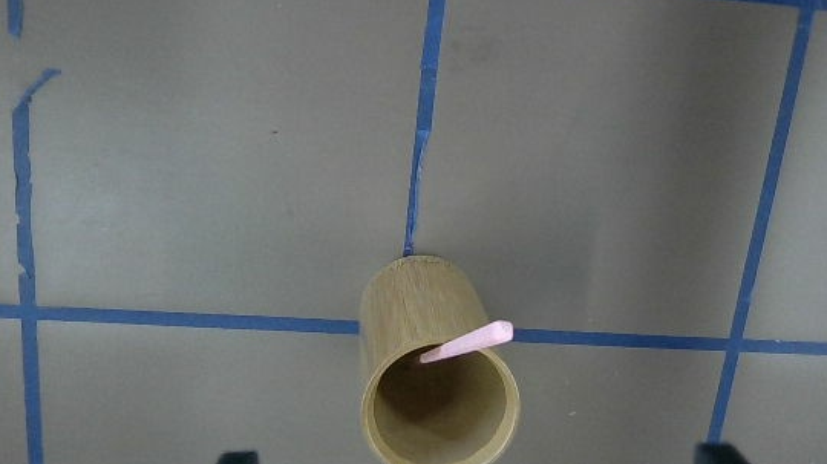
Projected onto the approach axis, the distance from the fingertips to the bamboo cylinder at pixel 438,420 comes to 9.8 inches.
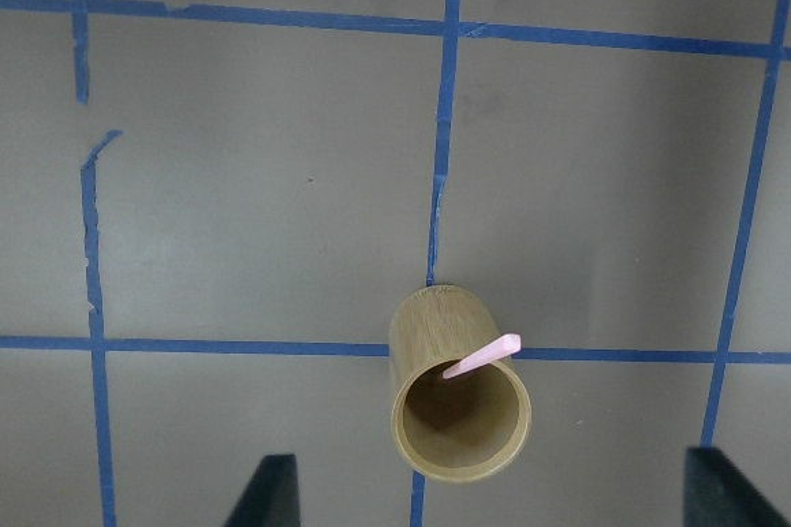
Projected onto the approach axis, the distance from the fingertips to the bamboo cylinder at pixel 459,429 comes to 10.0 inches.
